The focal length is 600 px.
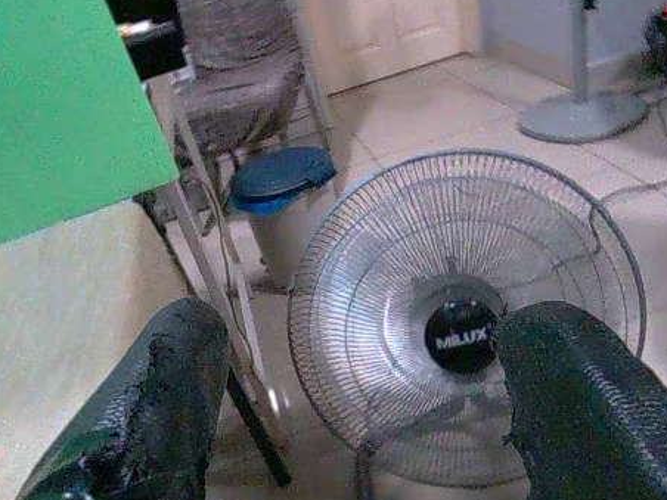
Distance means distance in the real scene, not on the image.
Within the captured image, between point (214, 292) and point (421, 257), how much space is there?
360 mm

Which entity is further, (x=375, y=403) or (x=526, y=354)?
(x=375, y=403)

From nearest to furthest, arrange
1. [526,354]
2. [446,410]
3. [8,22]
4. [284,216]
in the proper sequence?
[526,354]
[8,22]
[446,410]
[284,216]

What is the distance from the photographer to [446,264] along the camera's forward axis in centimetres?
76.1

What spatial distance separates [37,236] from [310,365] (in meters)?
0.434

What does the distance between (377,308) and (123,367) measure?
0.701 m

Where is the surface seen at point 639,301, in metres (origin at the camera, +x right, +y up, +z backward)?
(0.379, -0.064, -0.747)

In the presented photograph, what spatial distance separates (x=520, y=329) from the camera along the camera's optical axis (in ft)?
0.309

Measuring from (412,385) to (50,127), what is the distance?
53.2cm

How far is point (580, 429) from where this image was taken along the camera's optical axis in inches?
2.84

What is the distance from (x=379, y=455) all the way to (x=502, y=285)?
297 mm

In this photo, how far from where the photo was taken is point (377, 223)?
0.768 m

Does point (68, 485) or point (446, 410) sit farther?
point (446, 410)

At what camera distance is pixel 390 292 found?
2.517 ft

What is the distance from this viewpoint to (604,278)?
2.364ft

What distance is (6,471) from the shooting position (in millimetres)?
239

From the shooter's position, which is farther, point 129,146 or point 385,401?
point 385,401

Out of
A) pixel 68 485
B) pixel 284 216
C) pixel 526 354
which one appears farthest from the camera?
pixel 284 216

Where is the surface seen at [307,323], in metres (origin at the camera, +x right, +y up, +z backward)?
(-0.034, -0.097, -0.785)

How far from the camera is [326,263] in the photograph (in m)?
0.776

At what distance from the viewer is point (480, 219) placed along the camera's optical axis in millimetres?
750

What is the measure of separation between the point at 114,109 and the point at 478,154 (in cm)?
44.2

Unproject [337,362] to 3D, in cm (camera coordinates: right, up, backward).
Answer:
(0.4, -14.7, -78.2)
